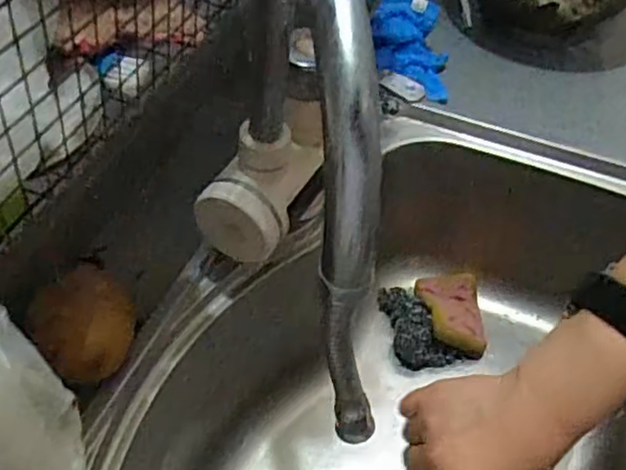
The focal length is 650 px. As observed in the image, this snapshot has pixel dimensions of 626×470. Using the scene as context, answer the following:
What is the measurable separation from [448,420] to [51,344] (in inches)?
9.92

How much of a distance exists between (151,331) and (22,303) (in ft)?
0.291

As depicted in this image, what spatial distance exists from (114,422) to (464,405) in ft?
0.745

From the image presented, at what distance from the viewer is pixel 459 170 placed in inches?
25.11

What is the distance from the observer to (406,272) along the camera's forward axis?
2.371ft

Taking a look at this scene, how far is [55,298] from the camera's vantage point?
0.421 meters

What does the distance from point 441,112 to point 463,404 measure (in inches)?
13.32

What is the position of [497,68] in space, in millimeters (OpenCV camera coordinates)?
(193, -170, 703)

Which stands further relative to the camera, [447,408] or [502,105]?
[502,105]

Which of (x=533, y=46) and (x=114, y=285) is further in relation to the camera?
(x=533, y=46)

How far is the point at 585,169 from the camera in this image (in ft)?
1.981

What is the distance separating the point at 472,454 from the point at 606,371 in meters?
0.088

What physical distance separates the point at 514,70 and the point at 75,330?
0.515 m

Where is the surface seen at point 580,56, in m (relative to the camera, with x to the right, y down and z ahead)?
(0.298, -0.196, 0.749)

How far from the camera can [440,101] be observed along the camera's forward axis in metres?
0.661

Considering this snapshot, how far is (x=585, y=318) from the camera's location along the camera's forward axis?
0.357 metres

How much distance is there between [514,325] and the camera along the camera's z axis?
70.6cm

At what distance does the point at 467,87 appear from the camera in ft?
2.233

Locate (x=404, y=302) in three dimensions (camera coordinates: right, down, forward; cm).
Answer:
(9.9, 7.4, 70.0)

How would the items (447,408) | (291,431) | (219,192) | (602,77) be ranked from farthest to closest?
(602,77)
(291,431)
(219,192)
(447,408)

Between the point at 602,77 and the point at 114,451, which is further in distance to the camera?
the point at 602,77

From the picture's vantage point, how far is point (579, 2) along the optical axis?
683 millimetres

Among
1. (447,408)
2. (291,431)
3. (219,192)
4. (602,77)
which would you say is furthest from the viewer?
(602,77)
